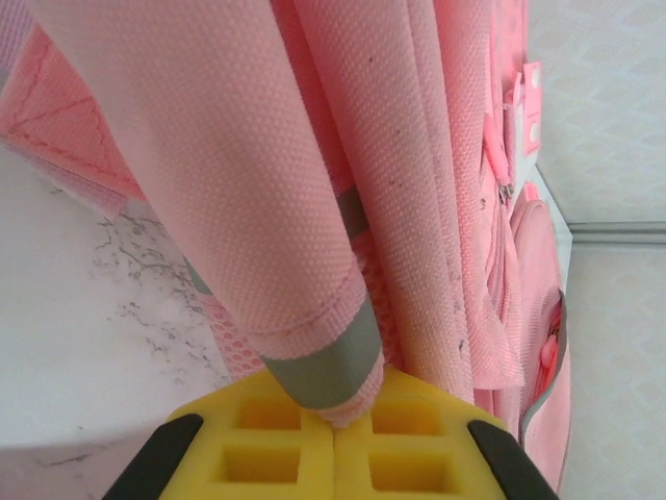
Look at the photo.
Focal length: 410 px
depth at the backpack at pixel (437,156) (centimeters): 6.8
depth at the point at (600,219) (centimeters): 69.5
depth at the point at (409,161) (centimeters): 6.3
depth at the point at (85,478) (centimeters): 14.4
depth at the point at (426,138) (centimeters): 6.4
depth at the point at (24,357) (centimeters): 13.0
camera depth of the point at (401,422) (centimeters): 7.2
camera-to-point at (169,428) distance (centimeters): 6.1
